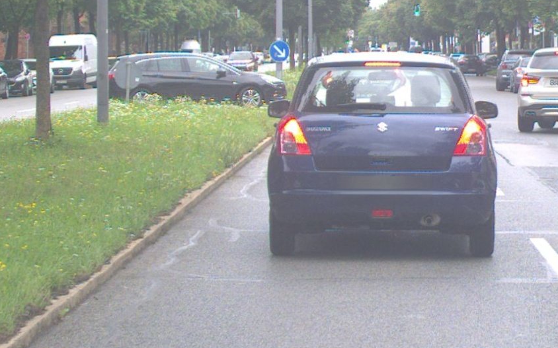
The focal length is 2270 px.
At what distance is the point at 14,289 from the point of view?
12.4 m

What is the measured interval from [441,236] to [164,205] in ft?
11.3

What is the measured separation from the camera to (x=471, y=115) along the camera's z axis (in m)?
15.9

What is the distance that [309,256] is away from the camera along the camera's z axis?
16.2 meters

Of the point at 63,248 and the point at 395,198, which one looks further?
the point at 395,198

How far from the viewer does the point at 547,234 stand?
19.1m

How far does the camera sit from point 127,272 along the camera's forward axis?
14750 millimetres

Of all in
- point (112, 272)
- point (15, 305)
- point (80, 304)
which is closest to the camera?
point (15, 305)

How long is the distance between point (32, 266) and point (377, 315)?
6.88 ft

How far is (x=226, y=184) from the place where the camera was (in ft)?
78.0

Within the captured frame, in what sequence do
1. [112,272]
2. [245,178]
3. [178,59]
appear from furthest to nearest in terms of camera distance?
[178,59] > [245,178] > [112,272]

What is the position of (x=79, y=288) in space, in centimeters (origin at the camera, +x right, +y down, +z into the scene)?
(-115, 66, 1320)

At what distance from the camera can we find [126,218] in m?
17.1

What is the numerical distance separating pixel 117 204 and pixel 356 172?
11.0 feet

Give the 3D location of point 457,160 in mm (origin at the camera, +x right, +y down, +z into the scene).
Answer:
(1252, -95, 15866)

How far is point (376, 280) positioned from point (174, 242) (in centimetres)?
309

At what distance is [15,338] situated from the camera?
36.1 feet

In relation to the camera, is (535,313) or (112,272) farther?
(112,272)

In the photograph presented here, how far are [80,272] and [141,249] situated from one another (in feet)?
8.09

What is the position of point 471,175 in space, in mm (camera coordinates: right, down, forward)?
(1350, 13, 15920)

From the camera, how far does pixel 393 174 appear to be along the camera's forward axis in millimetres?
15825

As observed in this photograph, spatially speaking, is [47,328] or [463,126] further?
[463,126]

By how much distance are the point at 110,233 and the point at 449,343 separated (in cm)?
425
